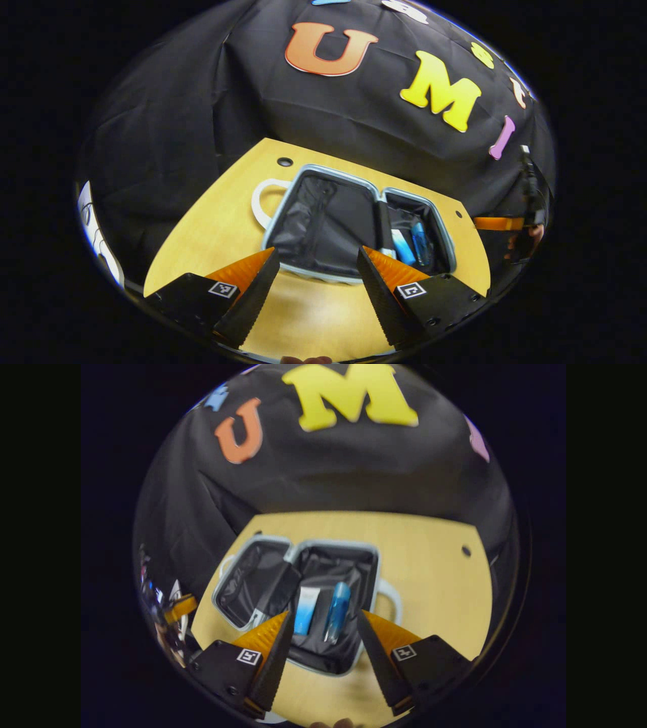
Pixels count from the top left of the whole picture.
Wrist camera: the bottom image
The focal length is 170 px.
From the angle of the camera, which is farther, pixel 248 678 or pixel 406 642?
pixel 406 642

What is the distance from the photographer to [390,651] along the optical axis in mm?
80

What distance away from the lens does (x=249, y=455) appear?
1.410 feet

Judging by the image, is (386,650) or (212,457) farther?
(212,457)

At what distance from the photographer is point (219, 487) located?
0.505 metres

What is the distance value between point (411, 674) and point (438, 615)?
0.326 m

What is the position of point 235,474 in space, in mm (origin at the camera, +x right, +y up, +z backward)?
(-320, 368, -477)

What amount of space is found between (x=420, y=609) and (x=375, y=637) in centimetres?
28.1

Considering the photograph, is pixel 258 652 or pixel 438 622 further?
pixel 438 622

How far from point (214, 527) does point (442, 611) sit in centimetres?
91.7

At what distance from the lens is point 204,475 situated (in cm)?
43.4

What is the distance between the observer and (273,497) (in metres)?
0.607

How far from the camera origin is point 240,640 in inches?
3.60

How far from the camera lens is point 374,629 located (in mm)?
107

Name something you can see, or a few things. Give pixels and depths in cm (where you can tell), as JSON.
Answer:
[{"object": "bench", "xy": [430, 566], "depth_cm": 36.0}, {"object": "suitcase", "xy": [322, 566]}]

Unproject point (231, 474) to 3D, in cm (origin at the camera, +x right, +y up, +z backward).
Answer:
(-33.7, 36.9, -47.1)

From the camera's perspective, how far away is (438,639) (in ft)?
0.239

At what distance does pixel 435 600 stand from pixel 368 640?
0.300m
